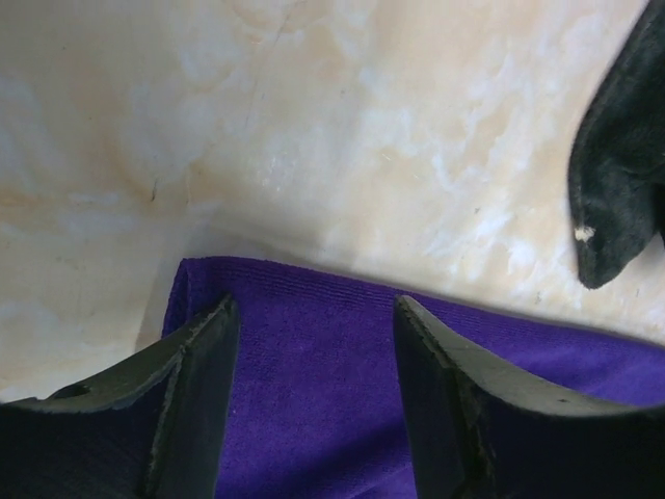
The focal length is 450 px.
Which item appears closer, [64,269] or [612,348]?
[64,269]

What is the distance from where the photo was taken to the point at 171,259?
143 millimetres

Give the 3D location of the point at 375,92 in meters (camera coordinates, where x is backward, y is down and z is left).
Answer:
(-0.156, -0.055, -0.015)

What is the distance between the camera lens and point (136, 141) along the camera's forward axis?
0.125 meters

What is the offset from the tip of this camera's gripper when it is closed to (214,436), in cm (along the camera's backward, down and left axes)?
(3.6, 2.8, 2.4)

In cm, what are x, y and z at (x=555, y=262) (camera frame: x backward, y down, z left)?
(-24.6, 0.7, -12.0)

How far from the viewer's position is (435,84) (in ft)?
0.547

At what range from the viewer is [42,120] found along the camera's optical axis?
0.369 feet

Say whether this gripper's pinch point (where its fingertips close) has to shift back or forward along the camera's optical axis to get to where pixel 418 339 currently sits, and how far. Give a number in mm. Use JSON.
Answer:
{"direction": "back", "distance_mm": 35}

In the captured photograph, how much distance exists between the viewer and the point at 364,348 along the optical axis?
0.197 m

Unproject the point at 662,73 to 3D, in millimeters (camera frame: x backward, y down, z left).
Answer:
(-203, -78, -146)

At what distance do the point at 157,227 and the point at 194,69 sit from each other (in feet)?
0.158

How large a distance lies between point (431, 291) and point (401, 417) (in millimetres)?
68

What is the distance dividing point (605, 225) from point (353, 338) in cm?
15.0

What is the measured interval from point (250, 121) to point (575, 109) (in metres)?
0.154

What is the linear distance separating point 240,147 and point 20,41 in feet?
0.202

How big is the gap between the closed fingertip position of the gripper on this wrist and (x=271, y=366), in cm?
4.3

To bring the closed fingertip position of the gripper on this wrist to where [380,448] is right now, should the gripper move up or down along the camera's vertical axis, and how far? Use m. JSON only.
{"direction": "down", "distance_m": 0.079}

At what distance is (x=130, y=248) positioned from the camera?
13.5 cm

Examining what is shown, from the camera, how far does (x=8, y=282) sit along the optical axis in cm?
12.2

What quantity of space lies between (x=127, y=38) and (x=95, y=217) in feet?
0.164

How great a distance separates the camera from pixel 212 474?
0.368 feet

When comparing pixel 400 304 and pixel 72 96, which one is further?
pixel 400 304

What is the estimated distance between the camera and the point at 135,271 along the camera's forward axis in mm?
139

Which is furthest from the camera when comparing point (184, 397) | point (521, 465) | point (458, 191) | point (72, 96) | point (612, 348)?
point (612, 348)

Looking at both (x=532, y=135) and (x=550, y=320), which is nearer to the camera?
(x=532, y=135)

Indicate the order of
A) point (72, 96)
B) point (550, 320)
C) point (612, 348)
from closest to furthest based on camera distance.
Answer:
1. point (72, 96)
2. point (550, 320)
3. point (612, 348)
